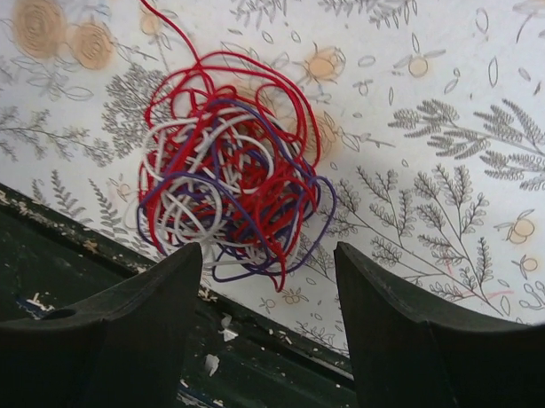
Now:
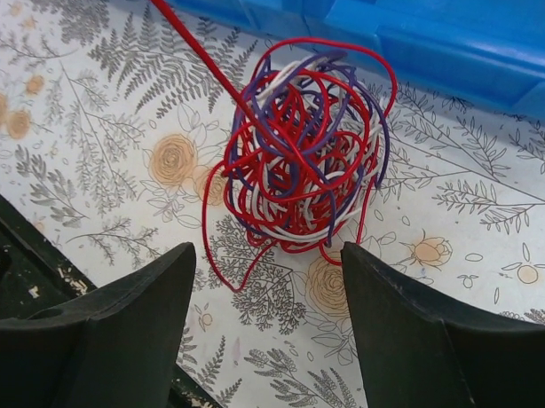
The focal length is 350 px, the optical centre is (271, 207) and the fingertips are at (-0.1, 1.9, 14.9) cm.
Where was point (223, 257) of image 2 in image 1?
[123, 123]
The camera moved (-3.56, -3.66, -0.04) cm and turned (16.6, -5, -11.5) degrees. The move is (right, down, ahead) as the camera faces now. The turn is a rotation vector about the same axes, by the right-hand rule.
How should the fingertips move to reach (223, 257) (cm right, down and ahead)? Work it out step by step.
In image 1: (123, 123)
Lens distortion: small
With the camera's turn undone = (123, 123) rotated by (-16.6, 5, 11.5) degrees = (171, 203)
Disparity in y = 203 - 257 = -54 px
Pixels from centre = 203 - 207 = -4 px
Depth = (focal length × move down - pixels from centre × move ahead) / disparity = (350 × (-3.66) - (-4) × (-0.04)) / (-54) = (-1281 - 0.16) / (-54) = -1281.16 / (-54) = 23.7 cm
Right of the camera = (x - centre x) × depth / focal length = (223 - 271) × 23.7 / 350 = -3.3 cm
Down from the camera = (y - centre y) × depth / focal length = (257 - 207) × 23.7 / 350 = 3.4 cm
From the fingertips = (right, down, depth) - fingertips = (-3.3, 3.4, 23.7) - (-0.1, 1.9, 14.9) = (-3.2, 1.5, 8.8) cm
If I closed now, would that point be between the fingertips? no
